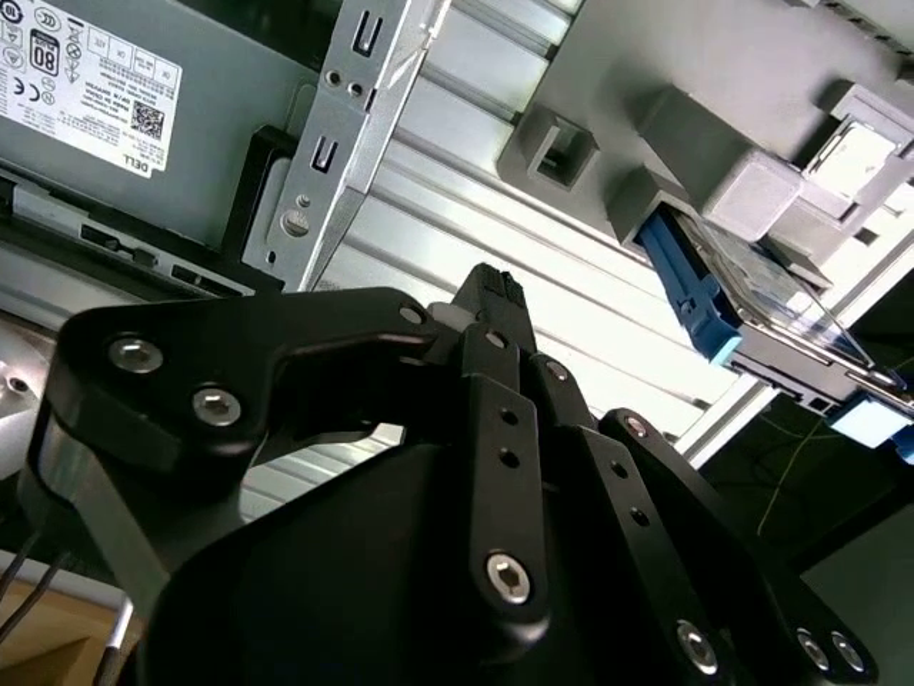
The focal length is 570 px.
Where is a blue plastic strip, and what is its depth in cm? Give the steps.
Pixel: (690, 293)
Endpoints: (669, 299), (711, 276)
Size in the image = sqrt((711 - 669)^2 + (299 - 276)^2) = 48 px
Physical size ≈ 2.3 cm
Depth = focal length * physical size / size in the image = 570 * 2.3 / 48 = 27.3 cm
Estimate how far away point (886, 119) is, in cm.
30.3
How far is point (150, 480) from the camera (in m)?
0.070
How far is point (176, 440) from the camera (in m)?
0.066
